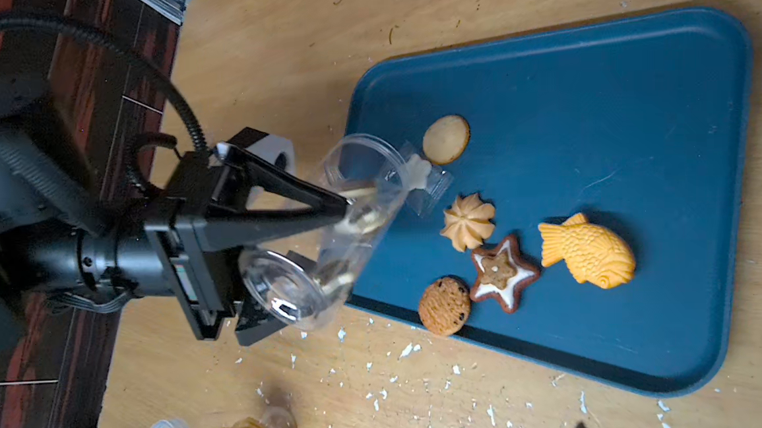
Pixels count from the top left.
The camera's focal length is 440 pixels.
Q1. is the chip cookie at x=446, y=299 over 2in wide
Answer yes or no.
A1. No.

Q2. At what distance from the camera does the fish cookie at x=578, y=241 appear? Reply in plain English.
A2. Somewhere near 11.1in.

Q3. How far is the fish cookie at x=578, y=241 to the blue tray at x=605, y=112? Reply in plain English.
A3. Somewhere around 3.5in.

